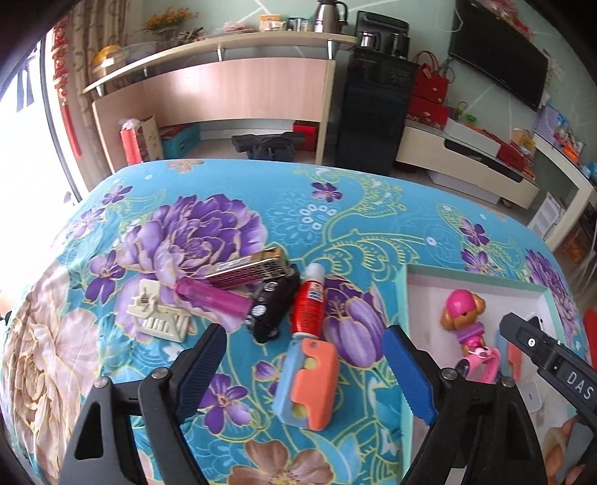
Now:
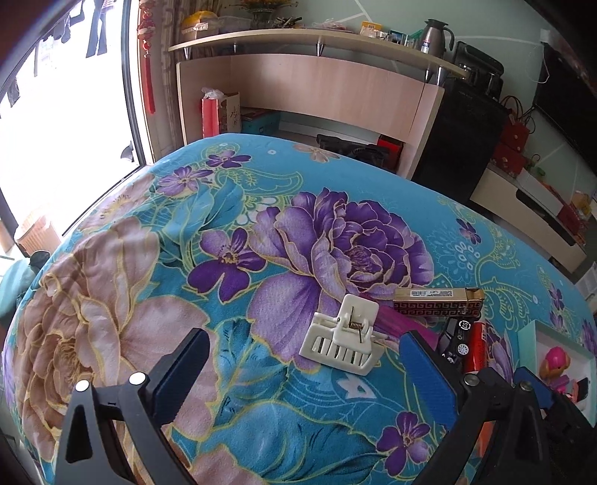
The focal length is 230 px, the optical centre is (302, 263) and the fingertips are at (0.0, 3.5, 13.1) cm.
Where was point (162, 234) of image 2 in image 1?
[70, 268]
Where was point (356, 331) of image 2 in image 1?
[145, 304]
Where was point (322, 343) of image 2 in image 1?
[144, 319]
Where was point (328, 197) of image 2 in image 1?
[180, 203]
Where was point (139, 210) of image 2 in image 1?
[59, 254]
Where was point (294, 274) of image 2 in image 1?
[143, 274]
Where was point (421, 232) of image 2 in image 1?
[260, 208]
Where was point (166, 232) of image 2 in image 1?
[72, 266]
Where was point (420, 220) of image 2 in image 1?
[265, 196]
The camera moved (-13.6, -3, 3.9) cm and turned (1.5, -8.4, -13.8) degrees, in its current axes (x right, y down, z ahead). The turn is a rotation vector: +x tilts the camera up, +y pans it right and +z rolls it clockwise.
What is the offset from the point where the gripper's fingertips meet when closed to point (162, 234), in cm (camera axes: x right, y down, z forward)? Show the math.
In image 1: (70, 268)
Lens distortion: too large to triangulate
Depth ≈ 18.6 cm
Right of the camera ≈ -13.2 cm
Down from the camera ≈ -2.7 cm
Offset = (right, down, depth) − fingertips = (-13.2, -2.7, 18.6) − (0.0, 3.5, 13.1) = (-13.2, -6.2, 5.5) cm
Would closing now pinch that exact spot? no
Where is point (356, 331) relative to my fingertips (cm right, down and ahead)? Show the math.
In image 1: (145, 304)
Lens distortion: too large to triangulate
Depth ≈ 12.5 cm
Right of the camera ≈ 3.1 cm
Down from the camera ≈ 3.9 cm
Offset = (right, down, depth) − fingertips = (3.1, 3.9, 12.5) − (0.0, 3.5, 13.1) = (3.1, 0.4, -0.6) cm
Would closing now pinch that exact spot? maybe
